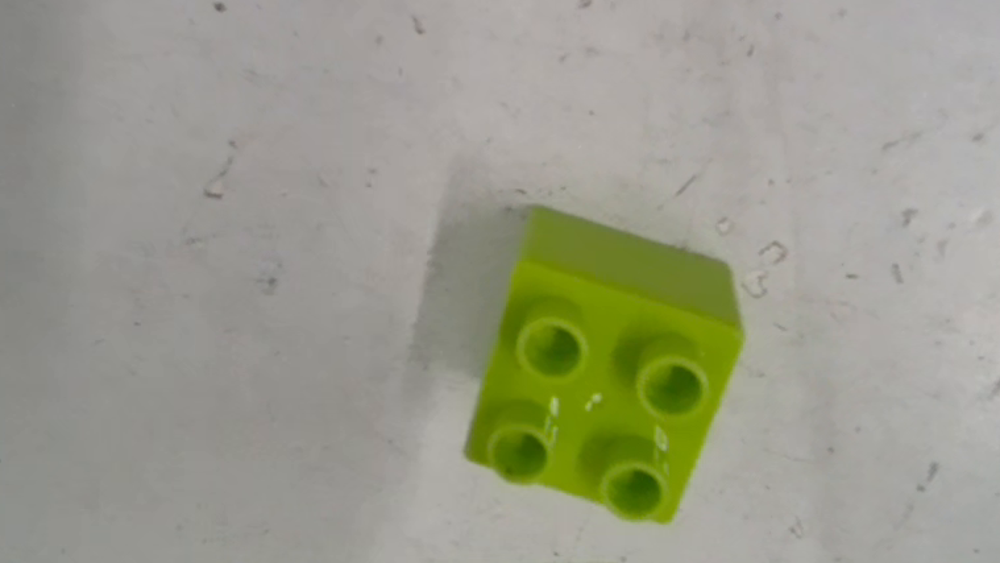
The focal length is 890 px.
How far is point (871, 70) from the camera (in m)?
0.11
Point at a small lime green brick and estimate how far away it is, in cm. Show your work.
Location: (615, 354)
Opposite edges: (498, 337), (719, 403)
Apparent size = √((719 - 498)² + (403 - 337)²) = 231 px
True size ≈ 2.7 cm
Depth = focal length × true size / apparent size = 890 × 2.7 / 231 = 10.4 cm
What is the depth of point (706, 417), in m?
0.11
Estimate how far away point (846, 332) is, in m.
0.12
